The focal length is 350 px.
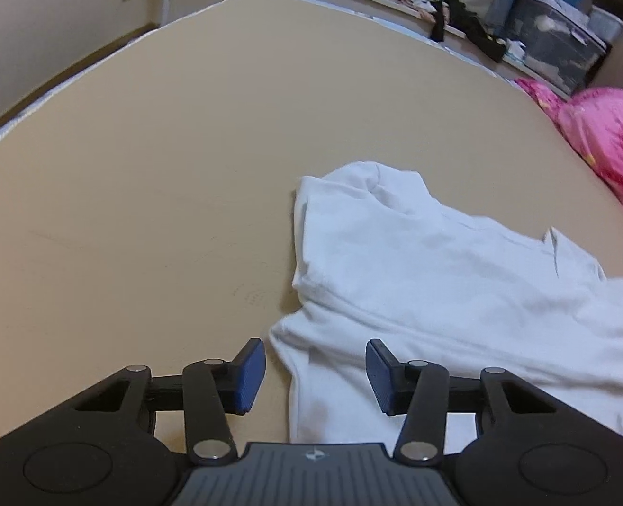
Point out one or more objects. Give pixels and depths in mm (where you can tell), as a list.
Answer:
- cream wall (20, 16)
- white shirt (446, 287): 299 mm
- tan bed (138, 229): 270 mm

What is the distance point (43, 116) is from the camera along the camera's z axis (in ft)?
1.105

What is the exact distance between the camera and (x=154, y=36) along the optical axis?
567 mm

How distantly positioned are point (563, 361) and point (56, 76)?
6.499 feet

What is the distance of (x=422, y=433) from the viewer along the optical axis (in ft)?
0.214

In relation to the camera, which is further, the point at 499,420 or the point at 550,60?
the point at 550,60

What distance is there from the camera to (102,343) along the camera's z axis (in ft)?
0.665

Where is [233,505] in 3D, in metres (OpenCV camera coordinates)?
(-0.013, 0.040, 0.045)

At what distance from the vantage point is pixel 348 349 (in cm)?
22.8

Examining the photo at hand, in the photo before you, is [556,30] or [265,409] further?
[556,30]

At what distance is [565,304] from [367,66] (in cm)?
61.0

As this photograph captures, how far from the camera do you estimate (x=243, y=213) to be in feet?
1.026

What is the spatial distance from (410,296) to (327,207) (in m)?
0.104

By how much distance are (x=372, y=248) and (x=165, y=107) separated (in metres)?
0.316

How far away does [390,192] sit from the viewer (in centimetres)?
34.5

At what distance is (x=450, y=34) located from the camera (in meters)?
1.582

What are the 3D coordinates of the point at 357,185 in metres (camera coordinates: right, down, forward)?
(0.043, -0.064, 0.330)

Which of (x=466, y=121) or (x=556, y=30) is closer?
(x=466, y=121)
